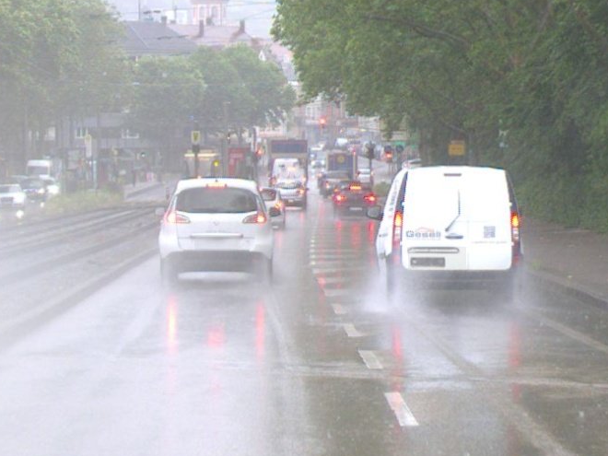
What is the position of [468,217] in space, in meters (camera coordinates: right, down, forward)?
(2.06, -0.13, 39.63)

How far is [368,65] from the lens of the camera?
3884cm

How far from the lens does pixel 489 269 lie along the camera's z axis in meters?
39.6

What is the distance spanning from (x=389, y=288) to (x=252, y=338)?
9748 mm

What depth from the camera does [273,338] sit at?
4846 cm

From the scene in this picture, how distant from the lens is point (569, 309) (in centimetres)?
3879

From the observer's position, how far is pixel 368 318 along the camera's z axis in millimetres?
38867

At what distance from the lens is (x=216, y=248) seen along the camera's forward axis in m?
48.4

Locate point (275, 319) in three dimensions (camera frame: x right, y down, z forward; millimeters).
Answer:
(-434, 1383, 48398)

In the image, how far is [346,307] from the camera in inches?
1531

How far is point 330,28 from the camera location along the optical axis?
38812 mm

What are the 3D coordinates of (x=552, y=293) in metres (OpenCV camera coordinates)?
(3.06, 0.80, 38.77)

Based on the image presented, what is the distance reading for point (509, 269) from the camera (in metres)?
39.5
